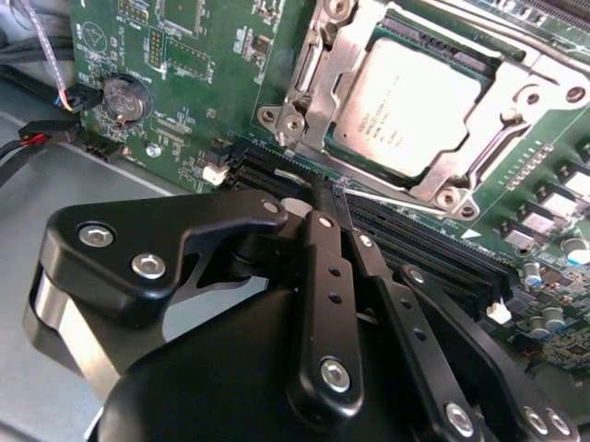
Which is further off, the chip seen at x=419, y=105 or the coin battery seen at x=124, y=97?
the coin battery
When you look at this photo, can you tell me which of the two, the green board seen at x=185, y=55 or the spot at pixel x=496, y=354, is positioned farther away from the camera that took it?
the green board seen at x=185, y=55
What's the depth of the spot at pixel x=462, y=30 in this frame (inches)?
~4.5 inches
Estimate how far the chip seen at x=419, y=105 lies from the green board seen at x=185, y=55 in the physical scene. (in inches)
~3.8 inches
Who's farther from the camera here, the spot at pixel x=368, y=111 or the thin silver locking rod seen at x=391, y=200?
the thin silver locking rod seen at x=391, y=200
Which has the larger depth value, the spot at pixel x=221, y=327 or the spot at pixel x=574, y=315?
the spot at pixel x=574, y=315
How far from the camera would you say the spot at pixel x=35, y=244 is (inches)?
~6.1 inches
